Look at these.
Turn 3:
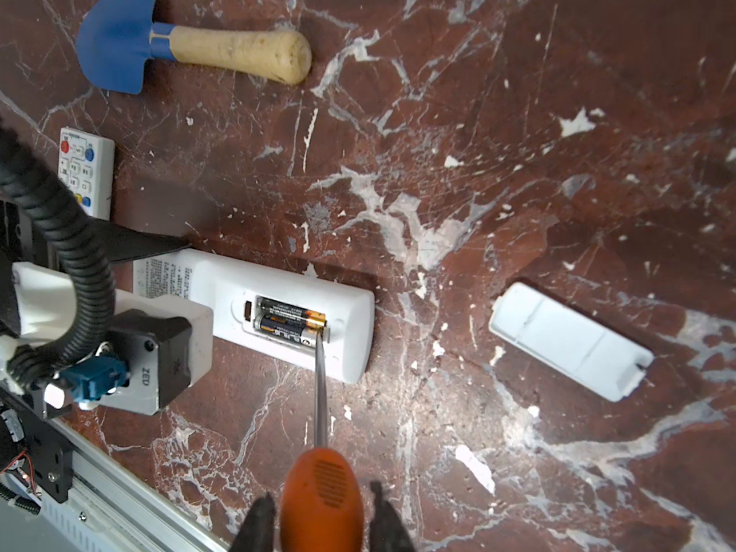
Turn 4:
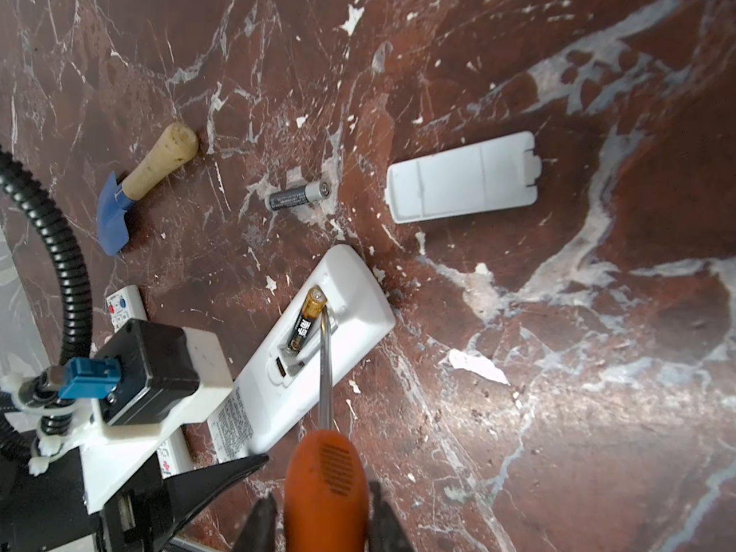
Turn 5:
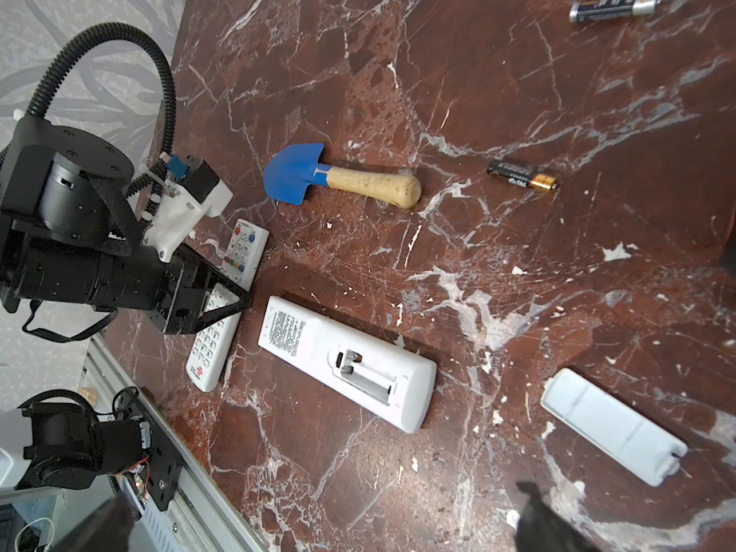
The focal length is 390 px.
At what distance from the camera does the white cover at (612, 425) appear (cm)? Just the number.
20.2

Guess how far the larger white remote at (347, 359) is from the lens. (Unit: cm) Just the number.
30.7

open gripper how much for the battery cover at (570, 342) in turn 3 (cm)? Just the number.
2.6

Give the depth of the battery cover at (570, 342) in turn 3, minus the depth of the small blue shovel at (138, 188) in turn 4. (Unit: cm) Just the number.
-12.6

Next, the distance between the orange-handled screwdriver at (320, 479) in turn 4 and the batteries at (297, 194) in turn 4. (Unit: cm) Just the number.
15.7

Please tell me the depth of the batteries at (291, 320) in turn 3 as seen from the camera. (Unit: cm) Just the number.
21.6

